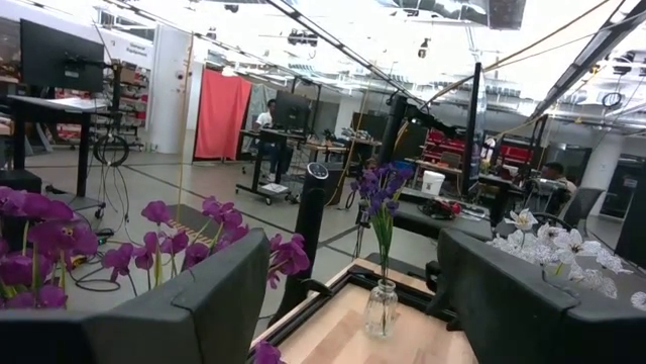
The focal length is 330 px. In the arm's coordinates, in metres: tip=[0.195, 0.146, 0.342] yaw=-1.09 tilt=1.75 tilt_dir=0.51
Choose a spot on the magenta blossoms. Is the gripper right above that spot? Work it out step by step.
Magenta blossoms: pixel (151, 243)
Going straight down, the gripper lands: below the picture
Error right in the picture ≈ -0.162 m
Error up in the picture ≈ 0.193 m
Picture right, in the arm's axes = (cos(yaw), sin(yaw)) = (cos(-1.09), sin(-1.09)) = (0.462, -0.887)
Picture up, in the arm's axes = (-sin(yaw), cos(yaw)) = (0.887, 0.462)
Move = error right * picture right + error up * picture up = -0.162 * (0.462, -0.887) + 0.193 * (0.887, 0.462) = (0.096, 0.233) m
Target = tip + move = (0.195, 0.146) + (0.096, 0.233) = (0.291, 0.379) m
Length of the move = sqrt(0.096^2 + 0.233^2) = 0.252 m
Lined up (within 0.02 m)? 0.252 >= 0.02, so no
